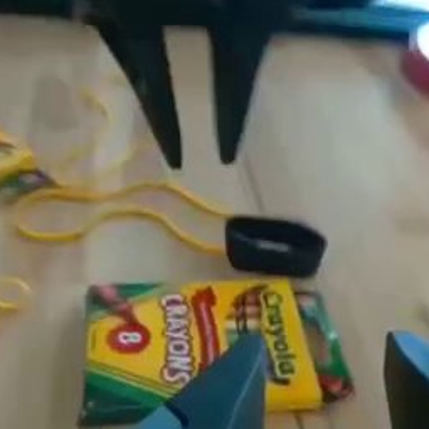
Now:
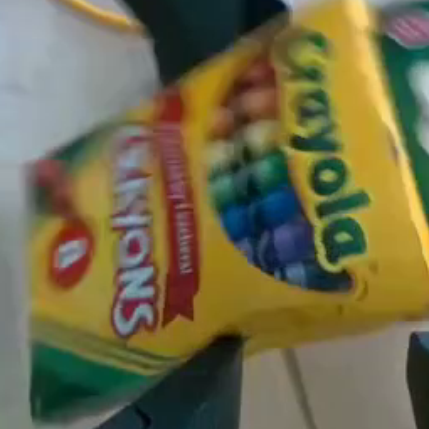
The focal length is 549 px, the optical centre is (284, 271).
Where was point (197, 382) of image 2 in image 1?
on the gripper
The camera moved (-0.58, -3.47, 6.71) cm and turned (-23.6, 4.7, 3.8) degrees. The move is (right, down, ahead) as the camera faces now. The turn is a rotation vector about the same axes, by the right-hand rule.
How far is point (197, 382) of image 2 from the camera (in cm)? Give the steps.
Match in image 1: it moves with the camera, so can't triangulate
Depth by eye ~ 8.1 cm
